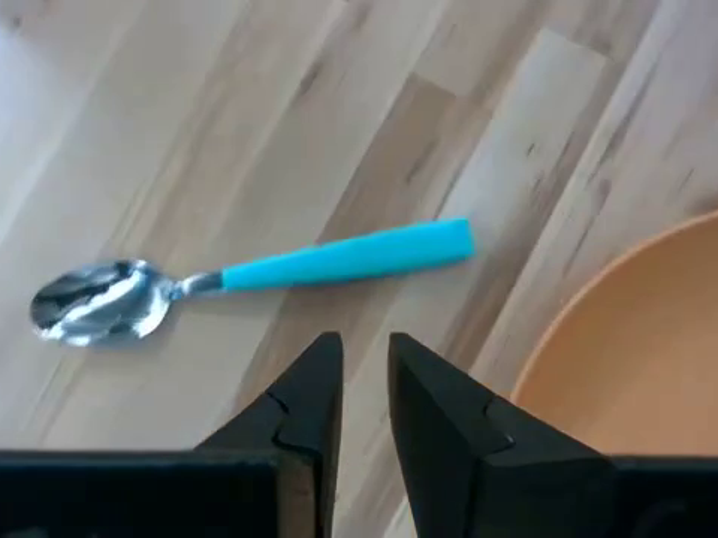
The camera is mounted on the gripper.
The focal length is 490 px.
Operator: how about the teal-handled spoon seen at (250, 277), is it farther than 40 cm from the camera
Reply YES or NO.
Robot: NO.
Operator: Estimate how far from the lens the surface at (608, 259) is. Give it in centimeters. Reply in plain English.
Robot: Around 22.5 cm.
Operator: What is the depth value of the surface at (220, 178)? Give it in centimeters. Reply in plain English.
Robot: It's 22.5 cm away.
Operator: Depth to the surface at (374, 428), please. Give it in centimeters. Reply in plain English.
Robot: 21.5 cm, roughly.
